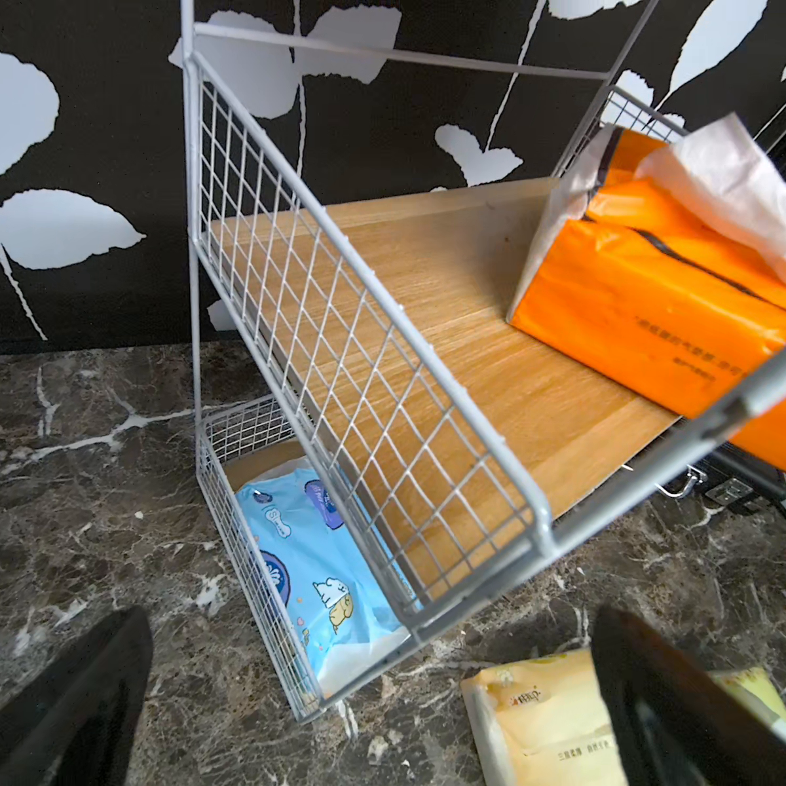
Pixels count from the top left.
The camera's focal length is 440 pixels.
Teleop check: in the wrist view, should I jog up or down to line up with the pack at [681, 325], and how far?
0.022 m up.
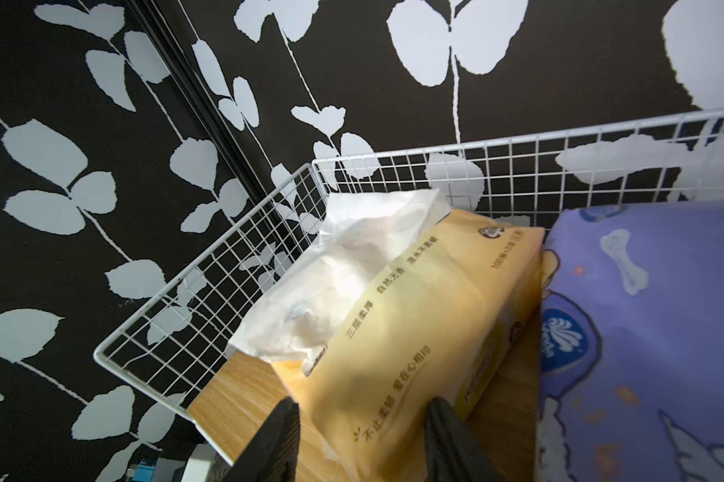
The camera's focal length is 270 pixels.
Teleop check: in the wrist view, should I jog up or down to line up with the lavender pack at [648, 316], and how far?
0.033 m up.
